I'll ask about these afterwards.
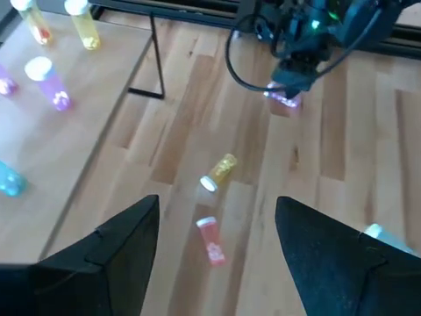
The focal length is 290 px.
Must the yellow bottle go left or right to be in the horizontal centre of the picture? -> right
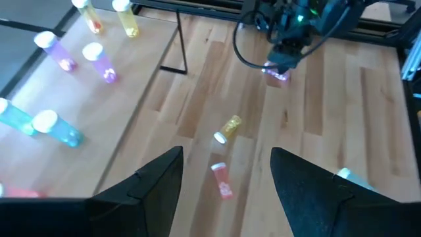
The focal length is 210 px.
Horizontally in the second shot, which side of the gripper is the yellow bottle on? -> left
